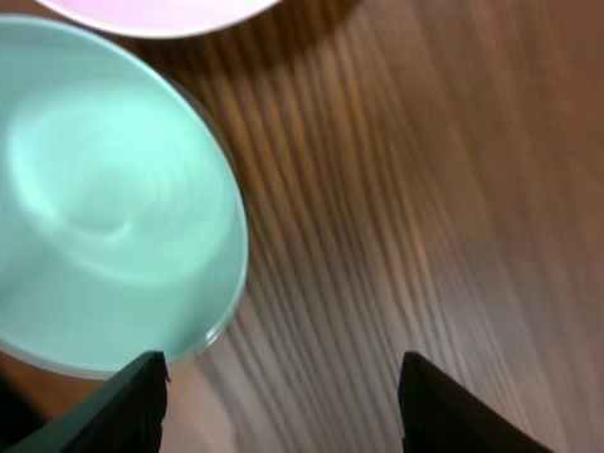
the point at x=593, y=410 depth (from camera):
205 millimeters
3D distance between the point at x=473, y=345 and the point at x=24, y=303:
196 millimeters
Euclidean distance the point at x=306, y=110 to the point at x=293, y=355:
117 millimeters
the point at x=473, y=345 camera range:
192 millimeters
the point at x=24, y=303 depth from viewpoint:
160 millimeters
viewer distance to the point at x=306, y=110:
152 millimeters
